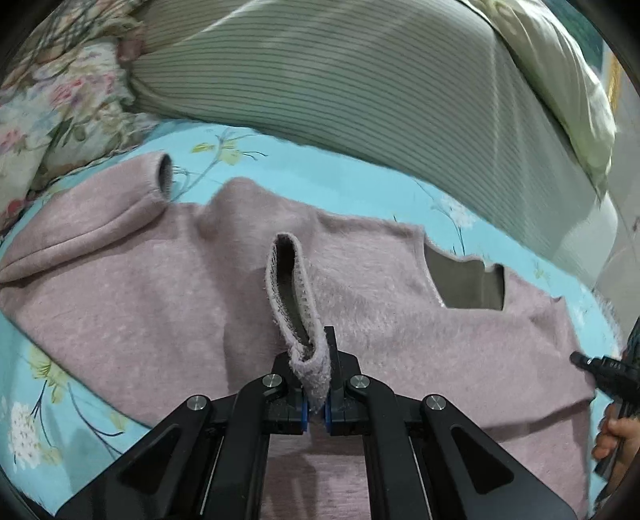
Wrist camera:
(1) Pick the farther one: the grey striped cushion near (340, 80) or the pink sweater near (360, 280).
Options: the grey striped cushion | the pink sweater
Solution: the grey striped cushion
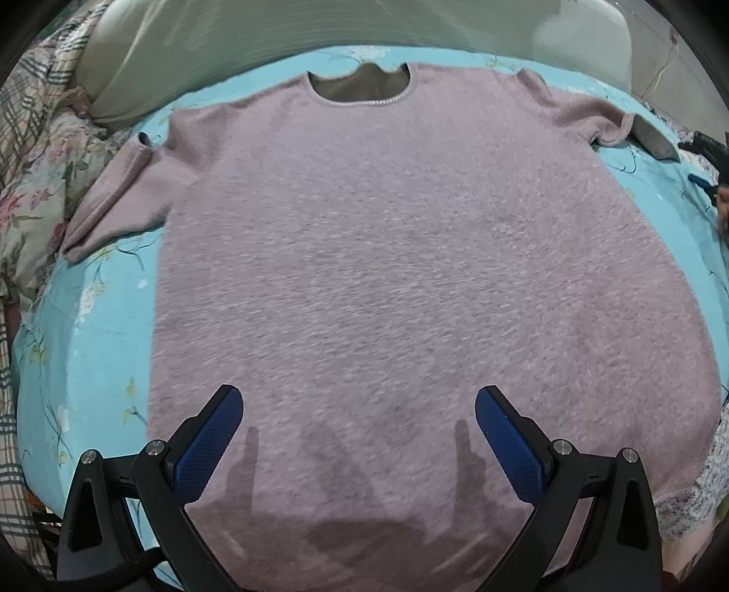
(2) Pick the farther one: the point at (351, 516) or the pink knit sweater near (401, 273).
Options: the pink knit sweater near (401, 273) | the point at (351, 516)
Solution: the pink knit sweater near (401, 273)
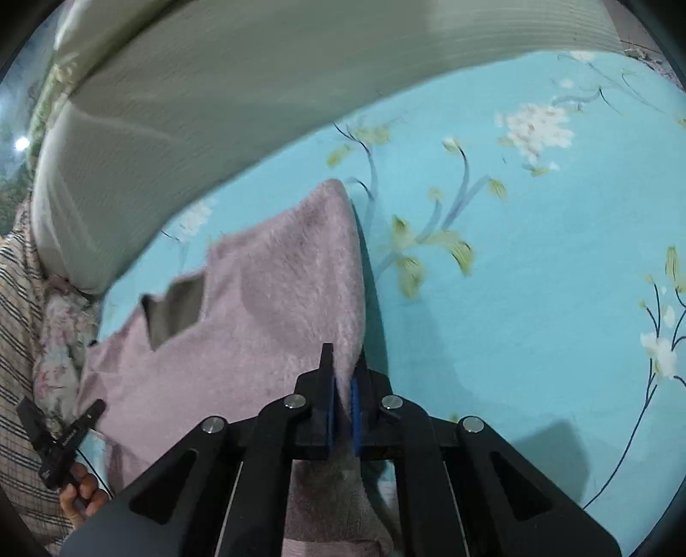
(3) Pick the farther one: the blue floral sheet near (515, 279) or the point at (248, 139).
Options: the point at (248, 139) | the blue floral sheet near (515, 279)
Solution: the point at (248, 139)
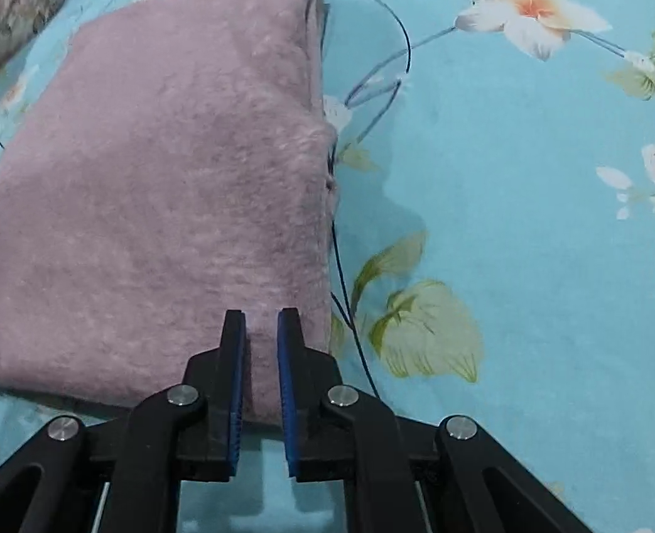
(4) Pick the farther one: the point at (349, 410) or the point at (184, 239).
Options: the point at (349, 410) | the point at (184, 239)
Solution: the point at (184, 239)
